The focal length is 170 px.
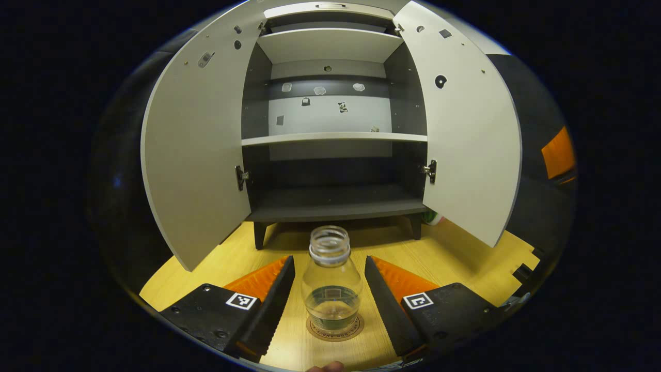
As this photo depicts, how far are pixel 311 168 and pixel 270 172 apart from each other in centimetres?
15.3

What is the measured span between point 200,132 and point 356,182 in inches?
21.52

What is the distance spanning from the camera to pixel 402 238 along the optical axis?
0.451 meters

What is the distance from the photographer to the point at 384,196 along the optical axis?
47.1 centimetres

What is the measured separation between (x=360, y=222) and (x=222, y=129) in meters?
0.517

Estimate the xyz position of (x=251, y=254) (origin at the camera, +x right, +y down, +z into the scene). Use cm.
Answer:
(-21.9, 21.1, 39.6)

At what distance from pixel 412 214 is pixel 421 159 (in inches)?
6.99

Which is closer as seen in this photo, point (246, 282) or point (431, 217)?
point (246, 282)

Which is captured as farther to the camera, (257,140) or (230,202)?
(257,140)

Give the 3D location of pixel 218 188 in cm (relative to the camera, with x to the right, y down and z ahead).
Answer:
(-19.8, 0.0, 24.7)

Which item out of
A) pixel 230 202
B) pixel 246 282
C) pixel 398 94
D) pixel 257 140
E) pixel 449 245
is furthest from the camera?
pixel 398 94

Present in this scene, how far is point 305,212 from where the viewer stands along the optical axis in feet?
1.303

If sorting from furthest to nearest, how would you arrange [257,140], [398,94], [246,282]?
1. [398,94]
2. [257,140]
3. [246,282]

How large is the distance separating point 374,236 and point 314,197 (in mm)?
230

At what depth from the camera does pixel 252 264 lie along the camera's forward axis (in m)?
0.353

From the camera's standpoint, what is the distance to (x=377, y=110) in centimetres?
59.0

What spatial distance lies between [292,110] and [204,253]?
1.951ft

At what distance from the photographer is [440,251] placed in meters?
0.355

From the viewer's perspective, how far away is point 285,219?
1.230 ft

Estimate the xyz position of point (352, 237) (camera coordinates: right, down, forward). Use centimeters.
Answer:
(7.2, 17.0, 48.2)

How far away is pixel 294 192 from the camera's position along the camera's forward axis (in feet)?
1.759

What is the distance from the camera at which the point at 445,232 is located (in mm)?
443

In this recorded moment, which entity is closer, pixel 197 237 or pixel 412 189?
pixel 197 237
